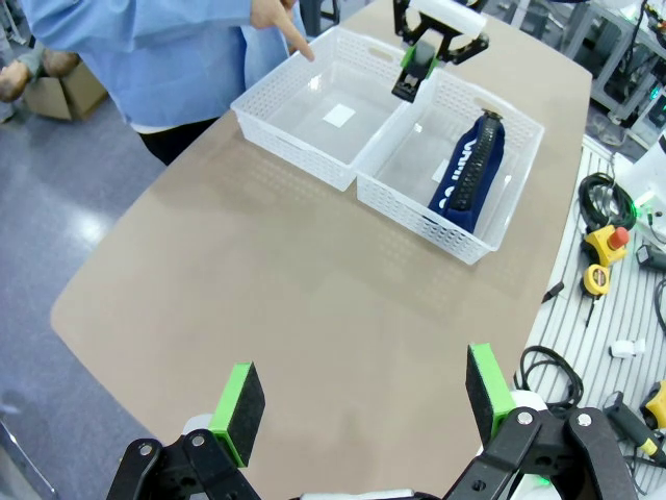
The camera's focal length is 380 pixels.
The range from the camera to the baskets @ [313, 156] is 51.2cm.
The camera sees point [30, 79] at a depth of 153.9cm.
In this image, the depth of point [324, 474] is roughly 39.1cm.
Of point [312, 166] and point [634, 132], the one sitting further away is point [634, 132].
